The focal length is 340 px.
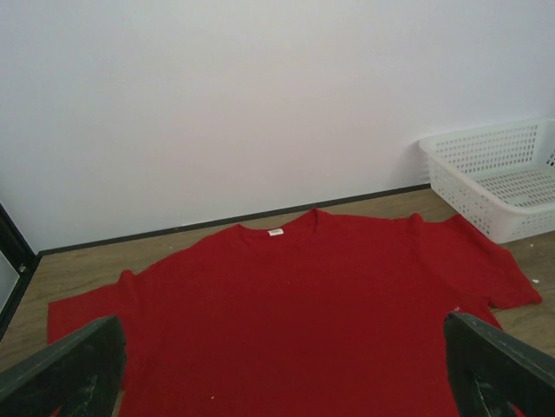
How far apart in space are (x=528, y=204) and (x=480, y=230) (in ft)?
0.52

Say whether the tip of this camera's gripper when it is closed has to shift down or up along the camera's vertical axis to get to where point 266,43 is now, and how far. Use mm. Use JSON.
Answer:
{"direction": "up", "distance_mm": 300}

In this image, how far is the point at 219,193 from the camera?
2.209 ft

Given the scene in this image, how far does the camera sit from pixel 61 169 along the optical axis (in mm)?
579

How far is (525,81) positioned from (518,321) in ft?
1.64

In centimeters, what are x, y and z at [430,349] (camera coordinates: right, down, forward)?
(19.2, 17.7, 43.2)

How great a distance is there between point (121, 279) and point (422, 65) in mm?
642

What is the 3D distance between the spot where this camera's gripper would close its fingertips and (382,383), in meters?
0.37

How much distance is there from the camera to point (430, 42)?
1.941 feet

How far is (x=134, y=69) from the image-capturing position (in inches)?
20.37

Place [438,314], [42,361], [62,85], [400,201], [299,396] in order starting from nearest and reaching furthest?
[42,361] < [299,396] < [438,314] < [62,85] < [400,201]

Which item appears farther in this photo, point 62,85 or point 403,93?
point 403,93

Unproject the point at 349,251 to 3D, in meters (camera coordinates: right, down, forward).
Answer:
(0.118, 0.068, 0.582)

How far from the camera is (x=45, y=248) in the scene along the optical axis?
659 millimetres

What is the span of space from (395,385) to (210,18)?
0.56 metres

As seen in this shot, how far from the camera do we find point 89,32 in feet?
1.57

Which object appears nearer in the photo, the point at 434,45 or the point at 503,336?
the point at 503,336

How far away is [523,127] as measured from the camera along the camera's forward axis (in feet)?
2.39

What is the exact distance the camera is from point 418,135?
696mm

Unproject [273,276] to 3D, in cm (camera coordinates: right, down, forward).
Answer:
(-1.2, 10.5, 54.7)

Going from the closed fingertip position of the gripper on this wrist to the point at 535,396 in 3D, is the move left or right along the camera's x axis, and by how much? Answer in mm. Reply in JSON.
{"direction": "right", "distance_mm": 45}

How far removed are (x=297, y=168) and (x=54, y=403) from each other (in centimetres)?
62.9

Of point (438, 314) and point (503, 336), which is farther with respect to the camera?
point (438, 314)

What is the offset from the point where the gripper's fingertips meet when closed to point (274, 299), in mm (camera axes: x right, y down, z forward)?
(-11, 97, 415)

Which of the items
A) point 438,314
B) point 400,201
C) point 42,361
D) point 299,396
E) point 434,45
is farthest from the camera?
point 400,201

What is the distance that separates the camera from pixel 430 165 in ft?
2.19

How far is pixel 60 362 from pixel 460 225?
65.9 cm
